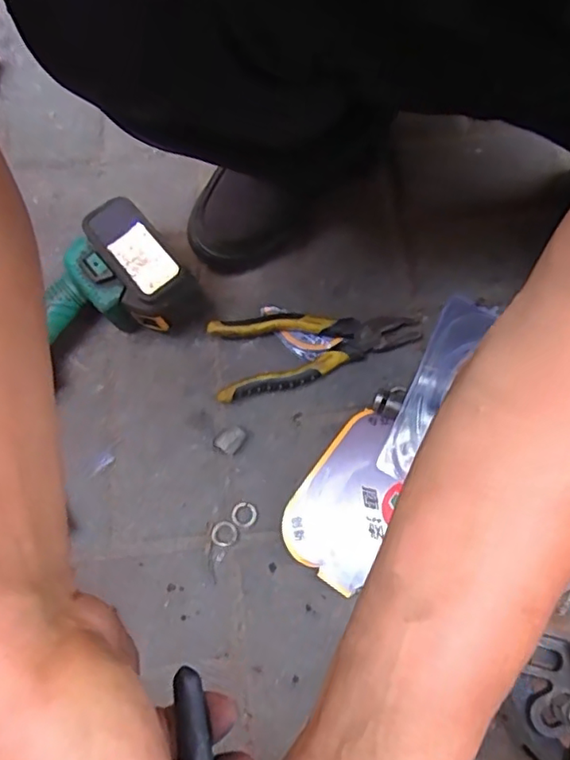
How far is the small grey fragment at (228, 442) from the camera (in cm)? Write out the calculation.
Edge pixels: (240, 427), (221, 452)
Real span across the line of sight ≈ 2.9 cm
Span in pixels = √((240 - 221)² + (452 - 427)²) = 31 px
Focal length ≈ 590 px
Depth = focal length · real span / span in pixels = 590 · 2.9 / 31 = 55.2 cm
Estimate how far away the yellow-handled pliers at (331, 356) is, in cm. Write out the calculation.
Edge pixels: (217, 399), (420, 321)
Real span across the line of sight ≈ 20.6 cm
Span in pixels = √((420 - 217)² + (399 - 321)²) = 217 px
Depth = focal length · real span / span in pixels = 590 · 20.6 / 217 = 56.0 cm
